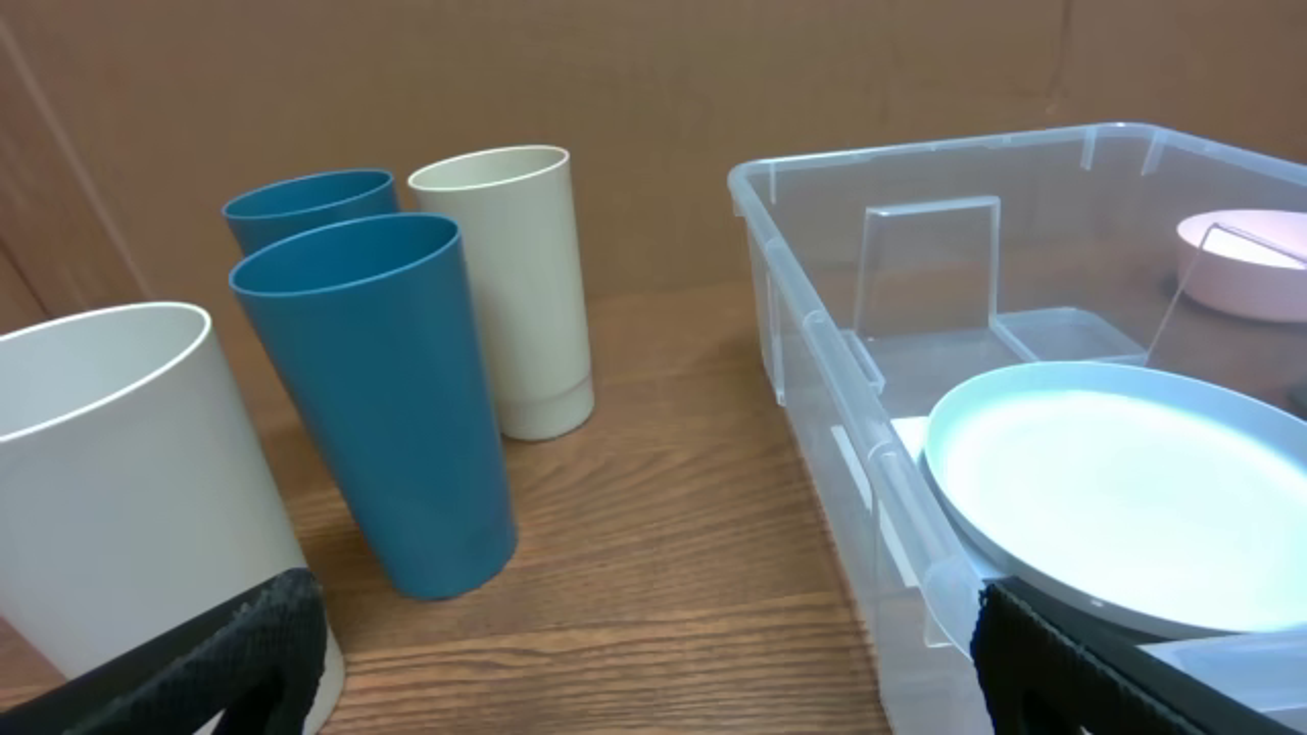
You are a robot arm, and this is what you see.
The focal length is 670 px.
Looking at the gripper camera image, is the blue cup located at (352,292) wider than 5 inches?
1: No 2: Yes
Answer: 1
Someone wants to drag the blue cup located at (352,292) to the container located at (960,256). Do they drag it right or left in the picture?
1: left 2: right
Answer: 2
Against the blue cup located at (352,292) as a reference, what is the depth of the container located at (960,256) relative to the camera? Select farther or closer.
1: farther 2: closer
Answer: 1
